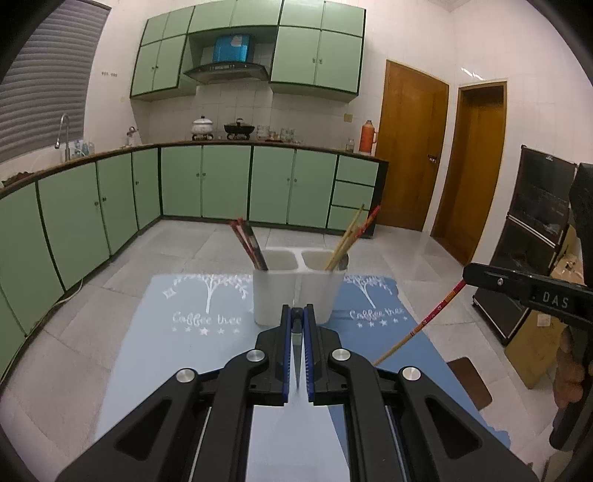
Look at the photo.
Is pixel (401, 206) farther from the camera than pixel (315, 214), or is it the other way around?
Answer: Pixel (401, 206).
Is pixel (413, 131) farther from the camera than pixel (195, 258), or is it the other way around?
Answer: Pixel (413, 131).
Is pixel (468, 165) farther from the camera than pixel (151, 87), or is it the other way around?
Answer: Pixel (468, 165).
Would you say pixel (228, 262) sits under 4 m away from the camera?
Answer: Yes.
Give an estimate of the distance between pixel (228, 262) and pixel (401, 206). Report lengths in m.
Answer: 2.12 m.
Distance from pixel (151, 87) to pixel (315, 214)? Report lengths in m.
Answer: 2.16 m.
